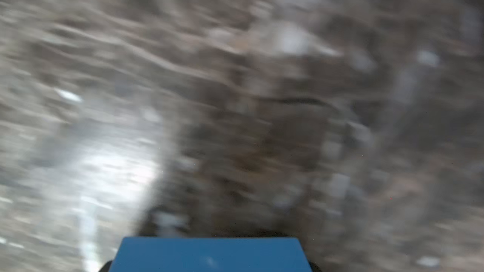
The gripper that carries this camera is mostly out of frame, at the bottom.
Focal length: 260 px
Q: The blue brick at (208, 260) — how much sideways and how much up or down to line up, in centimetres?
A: 0.0 centimeters to the left; 1.6 centimeters up
